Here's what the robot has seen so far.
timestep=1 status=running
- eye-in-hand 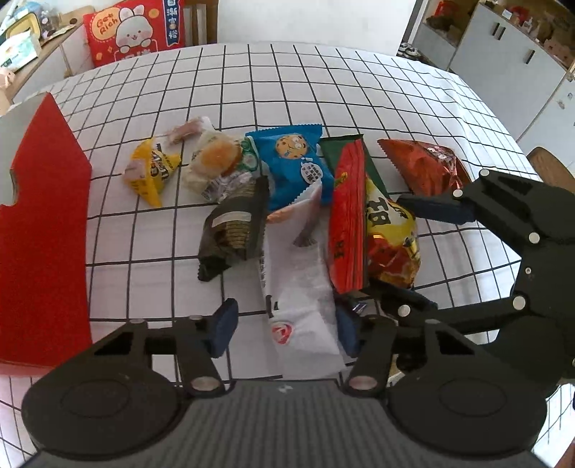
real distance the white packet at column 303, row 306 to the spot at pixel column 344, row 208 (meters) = 0.058
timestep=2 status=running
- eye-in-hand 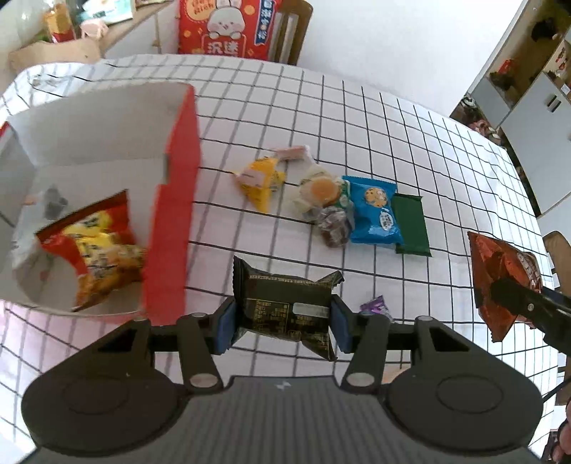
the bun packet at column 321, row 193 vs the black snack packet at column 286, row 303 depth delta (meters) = 0.137
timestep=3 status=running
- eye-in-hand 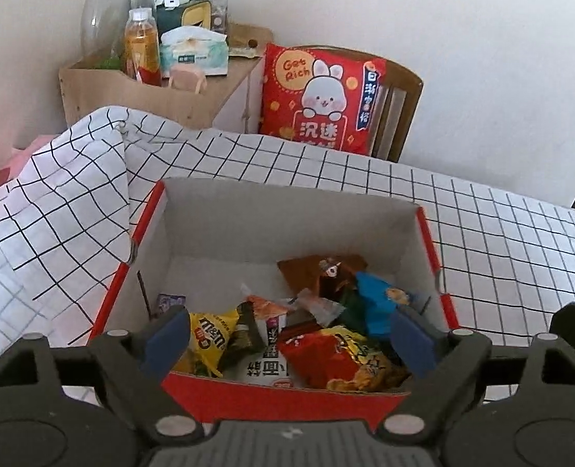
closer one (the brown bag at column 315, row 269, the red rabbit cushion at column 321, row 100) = brown bag
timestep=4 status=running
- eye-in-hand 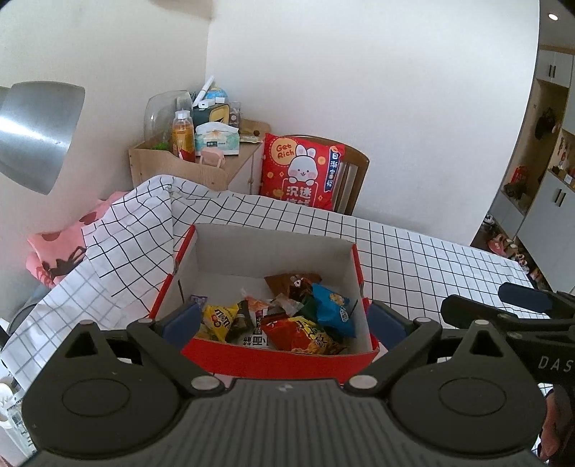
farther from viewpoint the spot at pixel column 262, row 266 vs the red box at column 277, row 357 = spot at pixel column 262, row 266
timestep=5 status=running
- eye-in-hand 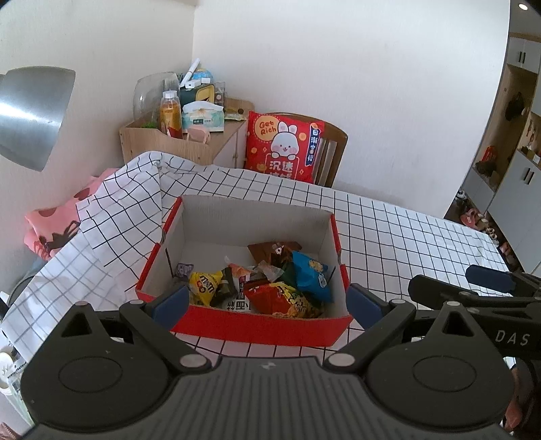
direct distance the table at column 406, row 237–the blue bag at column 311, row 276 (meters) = 0.366
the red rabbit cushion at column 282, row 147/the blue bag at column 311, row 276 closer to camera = blue bag
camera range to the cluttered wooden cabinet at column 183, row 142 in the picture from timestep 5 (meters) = 0.685
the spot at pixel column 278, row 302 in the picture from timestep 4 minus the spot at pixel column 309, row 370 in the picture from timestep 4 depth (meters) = 0.083
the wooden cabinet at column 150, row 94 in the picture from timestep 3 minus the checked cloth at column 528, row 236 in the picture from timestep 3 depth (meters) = 0.095
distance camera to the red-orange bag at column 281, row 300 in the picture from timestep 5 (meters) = 0.349
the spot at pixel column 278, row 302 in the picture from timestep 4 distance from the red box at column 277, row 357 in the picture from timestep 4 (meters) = 0.112
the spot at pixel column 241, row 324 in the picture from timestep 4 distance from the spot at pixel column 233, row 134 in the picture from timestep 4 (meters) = 0.680
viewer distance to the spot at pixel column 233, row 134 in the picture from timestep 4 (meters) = 0.843
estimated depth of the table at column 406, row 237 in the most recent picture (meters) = 0.579
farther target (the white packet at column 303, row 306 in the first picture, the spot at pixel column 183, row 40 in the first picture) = spot at pixel column 183, row 40 in the first picture
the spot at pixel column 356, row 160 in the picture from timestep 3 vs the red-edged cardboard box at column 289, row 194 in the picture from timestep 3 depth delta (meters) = 0.248
